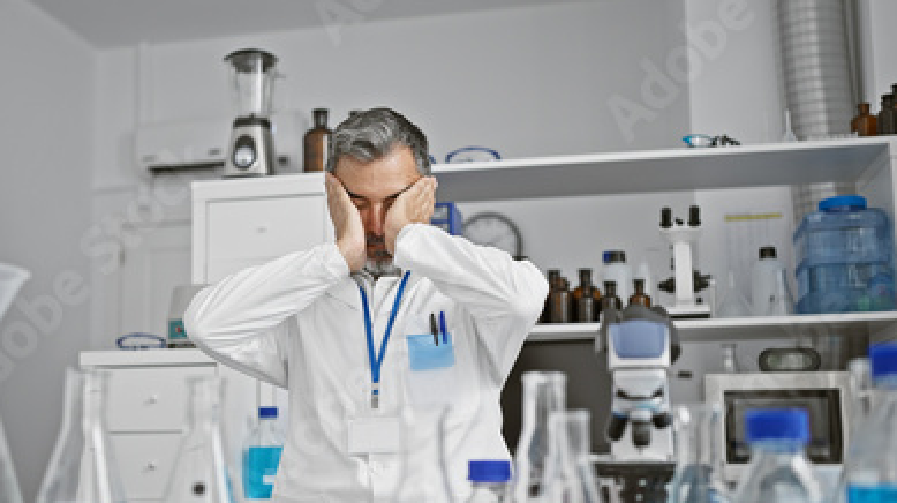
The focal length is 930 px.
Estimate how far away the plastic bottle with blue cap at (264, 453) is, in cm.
270.2
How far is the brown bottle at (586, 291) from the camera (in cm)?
272.1
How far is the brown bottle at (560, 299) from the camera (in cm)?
272.9
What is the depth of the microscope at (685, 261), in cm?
263.7
